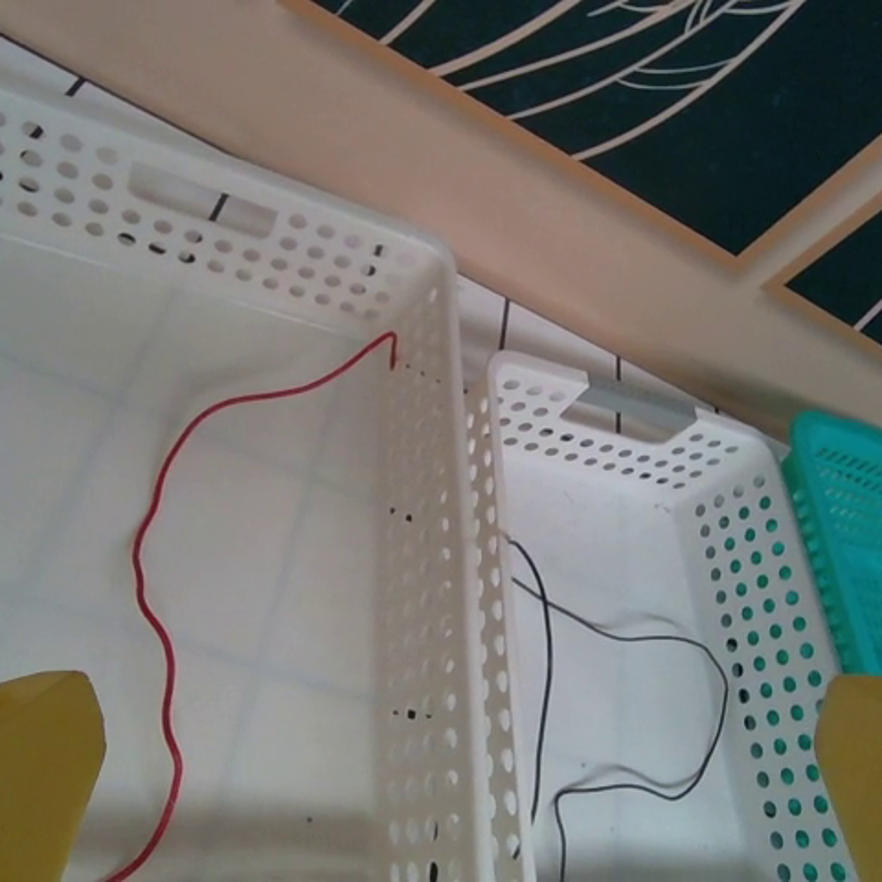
How far apart are the jaw tips and the white basket located at (675, 531)?
(A) 879 mm
(B) 421 mm
(B)

